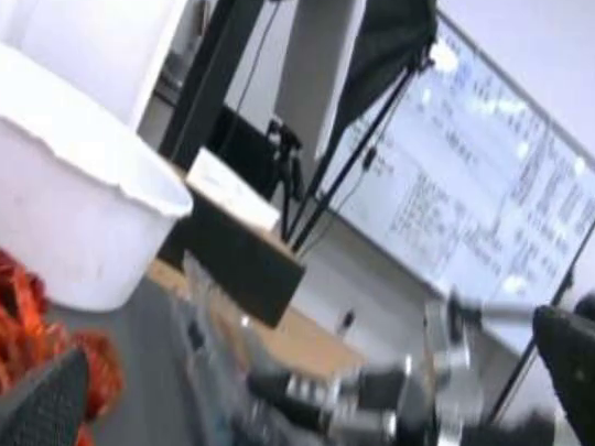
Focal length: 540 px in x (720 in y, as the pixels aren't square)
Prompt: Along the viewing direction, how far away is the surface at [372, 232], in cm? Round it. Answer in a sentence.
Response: Looking through the camera, the surface at [372, 232] is about 274 cm away.

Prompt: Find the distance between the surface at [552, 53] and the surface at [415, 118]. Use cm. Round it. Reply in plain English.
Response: Straight-line distance, the surface at [552, 53] to the surface at [415, 118]: 81 cm.

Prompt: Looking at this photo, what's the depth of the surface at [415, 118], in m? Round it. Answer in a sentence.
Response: The distance from the camera to the surface at [415, 118] is 2.69 m.

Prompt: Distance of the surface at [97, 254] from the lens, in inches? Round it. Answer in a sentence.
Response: In camera coordinates, the surface at [97, 254] has a depth of 16 in.

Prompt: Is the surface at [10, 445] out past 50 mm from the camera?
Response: Yes

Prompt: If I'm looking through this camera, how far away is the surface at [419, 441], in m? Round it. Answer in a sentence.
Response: The distance between the lens and the surface at [419, 441] is 0.31 m.

